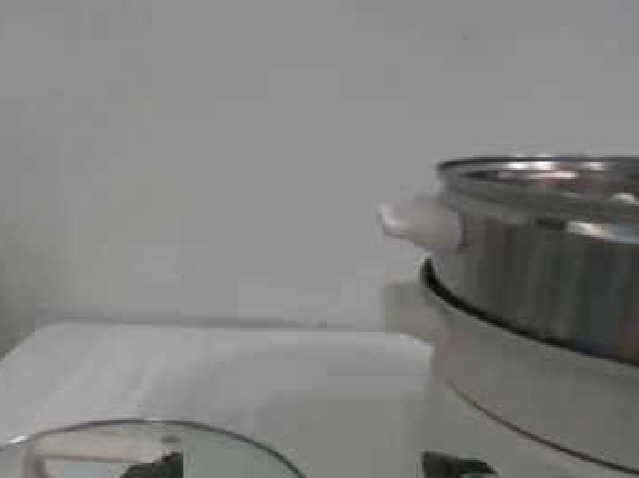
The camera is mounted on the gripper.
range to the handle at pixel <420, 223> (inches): 14
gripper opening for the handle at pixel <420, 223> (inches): 2
